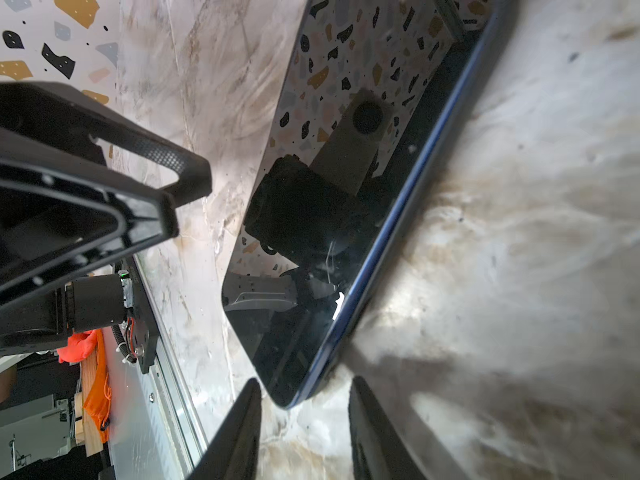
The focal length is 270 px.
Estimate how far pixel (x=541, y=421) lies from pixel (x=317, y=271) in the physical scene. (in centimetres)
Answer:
Approximately 7cm
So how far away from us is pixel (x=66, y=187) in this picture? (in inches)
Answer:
Approximately 3in
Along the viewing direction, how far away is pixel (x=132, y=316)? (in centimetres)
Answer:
Approximately 33cm
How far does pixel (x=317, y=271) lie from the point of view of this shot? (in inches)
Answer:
Approximately 4in
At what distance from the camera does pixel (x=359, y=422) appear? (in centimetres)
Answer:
Approximately 8cm
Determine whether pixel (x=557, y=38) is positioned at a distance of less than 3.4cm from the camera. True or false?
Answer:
False
